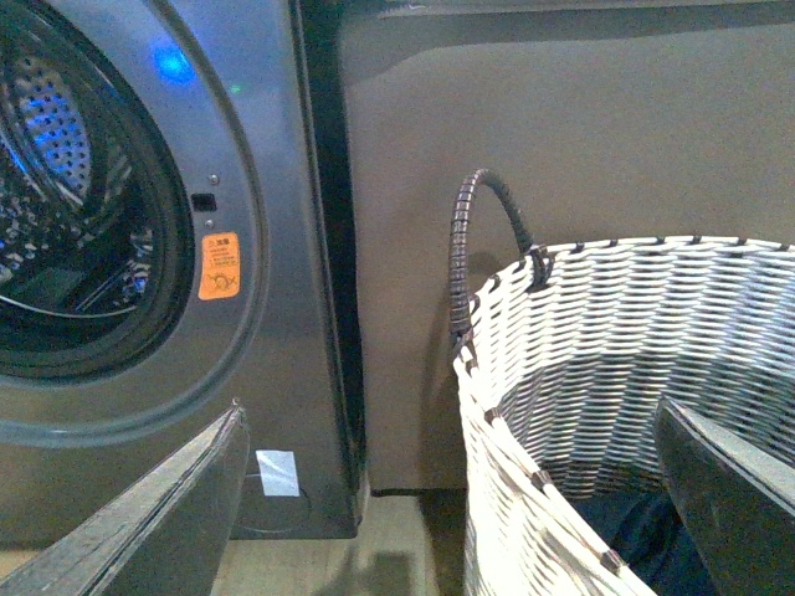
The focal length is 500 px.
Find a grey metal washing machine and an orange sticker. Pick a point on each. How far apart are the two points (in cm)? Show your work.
Grey metal washing machine: at (167, 282), depth ≈ 44.3 cm
Orange sticker: at (219, 247), depth ≈ 42.0 cm
Difference across the image ≈ 6.3 cm
Depth difference = 44.3 − 42.0 = 2.3 cm
Distance = √(difference across the image² + depth difference²) = √(6.3² + 2.3²) = 6.7 cm
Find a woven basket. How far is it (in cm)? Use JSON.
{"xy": [575, 338], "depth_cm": 44.6}
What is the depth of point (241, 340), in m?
0.467
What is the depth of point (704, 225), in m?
0.422
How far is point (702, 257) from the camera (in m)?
0.425
